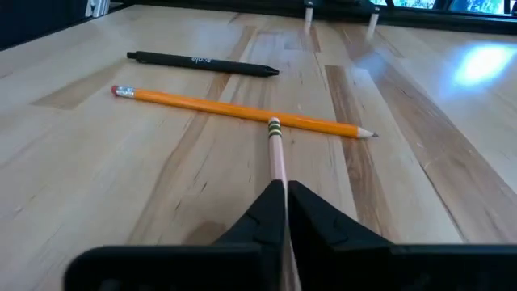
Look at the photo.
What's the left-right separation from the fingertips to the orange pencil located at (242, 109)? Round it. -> That's 3 cm to the left.
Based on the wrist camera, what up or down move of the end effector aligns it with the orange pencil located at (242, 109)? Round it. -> Jog 1 cm up.
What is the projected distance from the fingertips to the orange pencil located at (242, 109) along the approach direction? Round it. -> Looks like 11 cm.
